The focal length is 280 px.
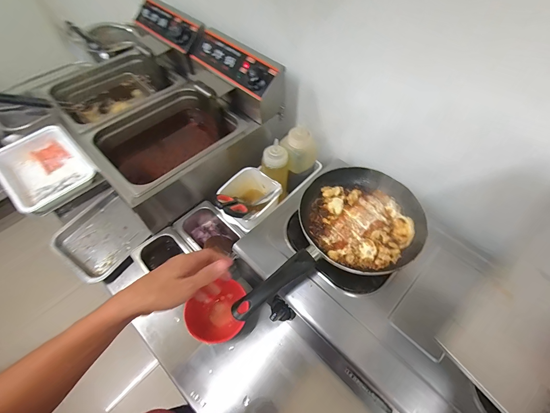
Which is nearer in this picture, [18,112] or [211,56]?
[211,56]

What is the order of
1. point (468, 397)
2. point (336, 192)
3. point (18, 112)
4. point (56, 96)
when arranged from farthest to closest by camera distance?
point (18, 112) > point (56, 96) > point (336, 192) > point (468, 397)

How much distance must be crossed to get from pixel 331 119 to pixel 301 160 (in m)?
0.138

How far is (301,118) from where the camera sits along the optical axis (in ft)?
2.497

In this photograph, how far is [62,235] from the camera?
709 millimetres

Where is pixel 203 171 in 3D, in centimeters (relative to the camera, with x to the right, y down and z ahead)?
(-17.2, -8.5, 67.1)

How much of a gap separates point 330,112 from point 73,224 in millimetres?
724

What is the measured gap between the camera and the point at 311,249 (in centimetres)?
50.9

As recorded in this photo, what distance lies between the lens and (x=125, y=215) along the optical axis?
760mm

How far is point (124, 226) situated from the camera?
74.9 cm

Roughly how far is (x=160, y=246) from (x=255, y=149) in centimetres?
34.9

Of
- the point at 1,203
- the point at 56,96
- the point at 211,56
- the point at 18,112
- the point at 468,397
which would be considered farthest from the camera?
the point at 1,203

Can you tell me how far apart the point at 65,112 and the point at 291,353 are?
3.846 ft

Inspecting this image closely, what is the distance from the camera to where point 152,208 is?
613 millimetres

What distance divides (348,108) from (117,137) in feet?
1.973

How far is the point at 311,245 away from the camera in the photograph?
515 mm

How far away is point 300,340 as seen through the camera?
1.190m

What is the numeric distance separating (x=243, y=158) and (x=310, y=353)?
0.863 meters

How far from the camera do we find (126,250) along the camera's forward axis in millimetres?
693

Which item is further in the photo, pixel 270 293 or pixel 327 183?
pixel 327 183

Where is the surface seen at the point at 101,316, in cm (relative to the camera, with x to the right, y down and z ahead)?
(-20.8, 13.2, 33.5)

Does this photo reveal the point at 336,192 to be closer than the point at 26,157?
Yes

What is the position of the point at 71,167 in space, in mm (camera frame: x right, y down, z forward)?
(-591, -113, 813)
